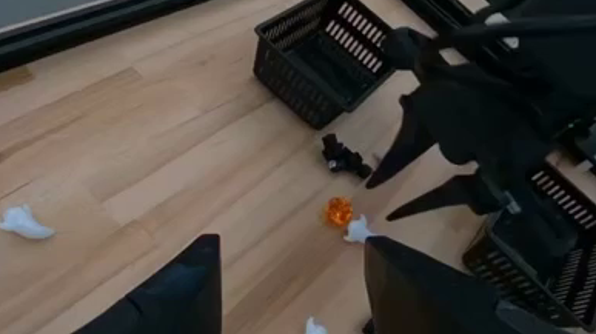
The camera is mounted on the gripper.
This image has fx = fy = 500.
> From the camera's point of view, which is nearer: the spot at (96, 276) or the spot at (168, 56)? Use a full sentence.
For the spot at (96, 276) versus the spot at (168, 56), closer to the camera is the spot at (96, 276).
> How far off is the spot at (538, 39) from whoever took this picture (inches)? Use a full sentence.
The distance between the camera and the spot at (538, 39) comes out to 9.4in.
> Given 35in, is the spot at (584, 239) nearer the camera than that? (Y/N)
Y.
